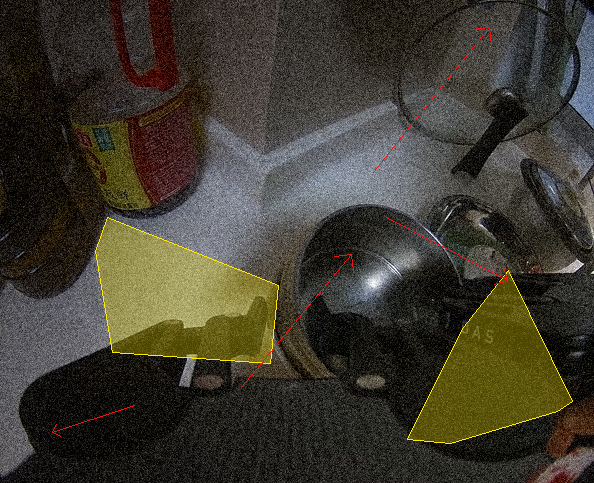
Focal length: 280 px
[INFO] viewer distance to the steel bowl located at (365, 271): 19 centimetres.
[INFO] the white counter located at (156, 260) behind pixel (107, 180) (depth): 3 centimetres.
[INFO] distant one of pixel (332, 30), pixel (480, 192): Pixel (480, 192).
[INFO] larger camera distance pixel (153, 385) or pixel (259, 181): Pixel (259, 181).
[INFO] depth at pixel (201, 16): 18 centimetres.
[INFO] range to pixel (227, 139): 26 centimetres.
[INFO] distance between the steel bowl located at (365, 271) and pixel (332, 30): 20 centimetres.
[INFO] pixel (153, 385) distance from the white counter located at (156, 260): 20 centimetres.
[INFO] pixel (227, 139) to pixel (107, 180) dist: 12 centimetres.
